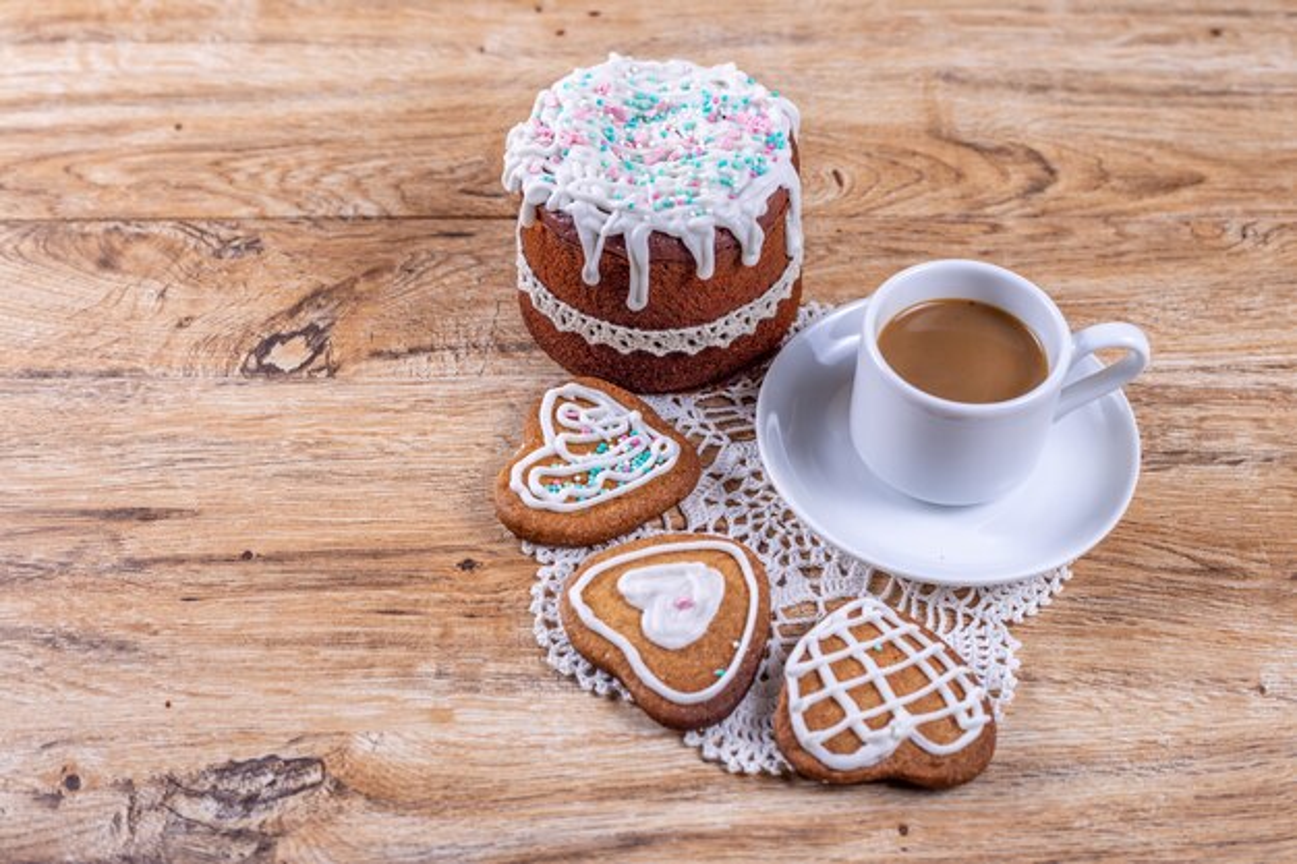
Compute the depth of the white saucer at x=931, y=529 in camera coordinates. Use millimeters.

735 mm

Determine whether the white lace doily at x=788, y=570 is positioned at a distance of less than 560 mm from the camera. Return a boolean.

false

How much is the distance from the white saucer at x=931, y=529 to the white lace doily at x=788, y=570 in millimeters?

49 mm

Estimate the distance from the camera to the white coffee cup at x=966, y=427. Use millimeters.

705 mm

